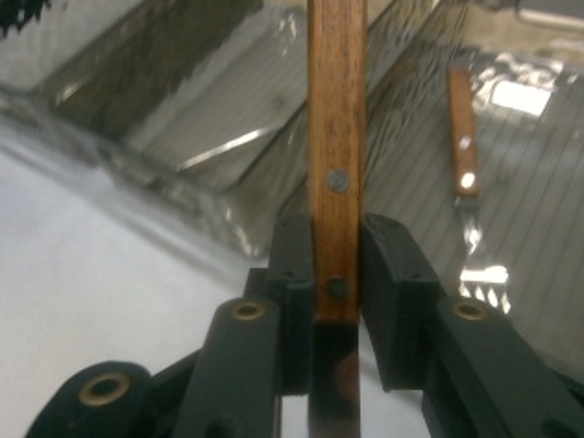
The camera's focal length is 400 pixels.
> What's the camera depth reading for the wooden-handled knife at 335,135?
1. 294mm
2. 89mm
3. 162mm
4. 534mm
2
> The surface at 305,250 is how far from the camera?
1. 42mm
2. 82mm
2
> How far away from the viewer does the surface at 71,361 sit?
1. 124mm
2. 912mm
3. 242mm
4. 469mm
3
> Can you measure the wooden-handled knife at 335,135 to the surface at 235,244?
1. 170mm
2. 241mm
1
